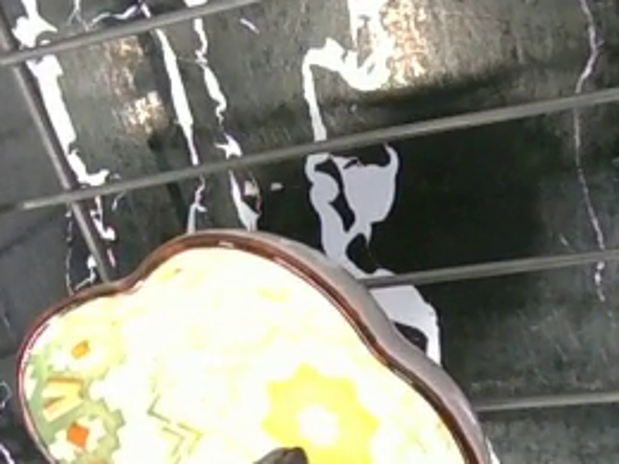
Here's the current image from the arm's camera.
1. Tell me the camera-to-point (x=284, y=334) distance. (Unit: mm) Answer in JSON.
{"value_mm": 202}
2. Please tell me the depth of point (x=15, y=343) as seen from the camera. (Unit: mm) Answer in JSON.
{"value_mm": 286}
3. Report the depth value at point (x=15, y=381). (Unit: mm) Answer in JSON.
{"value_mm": 292}
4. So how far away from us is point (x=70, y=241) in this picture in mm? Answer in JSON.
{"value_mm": 261}
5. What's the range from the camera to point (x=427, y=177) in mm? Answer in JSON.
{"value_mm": 209}
